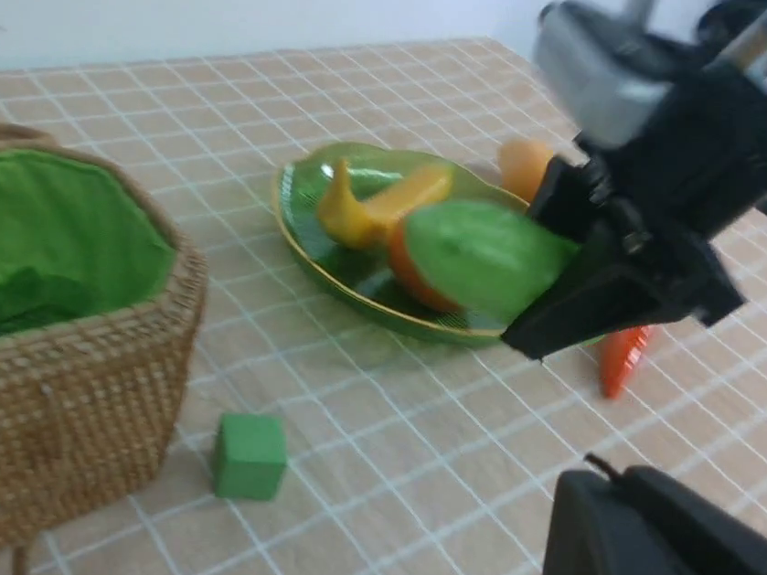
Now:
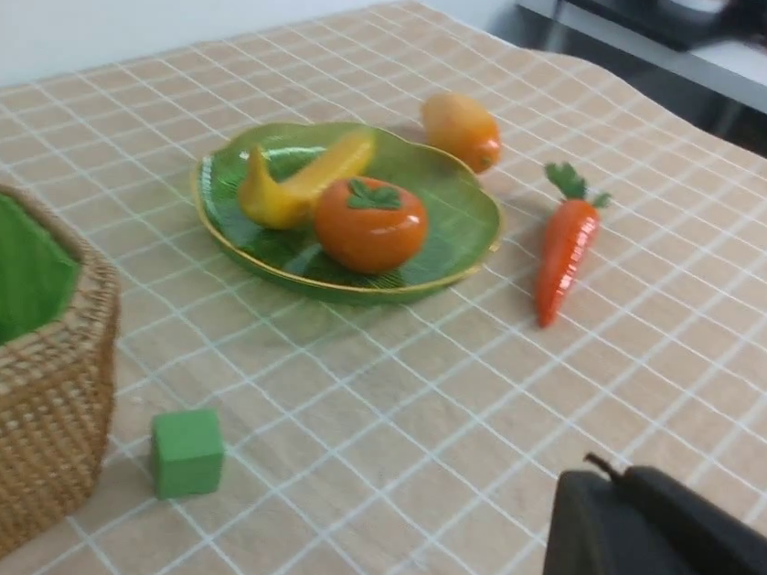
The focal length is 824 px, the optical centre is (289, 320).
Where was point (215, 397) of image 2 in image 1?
[278, 406]
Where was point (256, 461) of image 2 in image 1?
[314, 478]
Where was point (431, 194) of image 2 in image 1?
hidden
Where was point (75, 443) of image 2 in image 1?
[150, 425]
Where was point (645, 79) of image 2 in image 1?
hidden
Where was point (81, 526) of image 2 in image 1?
[141, 507]
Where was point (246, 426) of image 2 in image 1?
[306, 441]
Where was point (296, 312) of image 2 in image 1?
[363, 336]
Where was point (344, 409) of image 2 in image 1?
[403, 443]
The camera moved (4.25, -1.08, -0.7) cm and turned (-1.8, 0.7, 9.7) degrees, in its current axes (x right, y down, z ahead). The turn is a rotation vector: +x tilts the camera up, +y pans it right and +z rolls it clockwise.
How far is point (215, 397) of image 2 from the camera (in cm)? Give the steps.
Match in image 1: (278, 406)
Lens distortion: small
Corrected for the turn = (278, 406) rotated by (1.8, -0.7, -9.7) degrees = (280, 382)
Shift in x = 280 - 215 = 65 px
Pixels from centre = 280 - 289 = -9 px
Depth = (focal length * move right - pixels from centre * move ahead) / shift = (824 * 4.25 - (-9) * (-0.7)) / 65 = (3502 - 6.3) / 65 = 3495.7 / 65 = 53.8 cm
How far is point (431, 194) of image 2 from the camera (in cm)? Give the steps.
Match in image 1: hidden, so can't triangulate
Depth by eye ≈ 73.7 cm
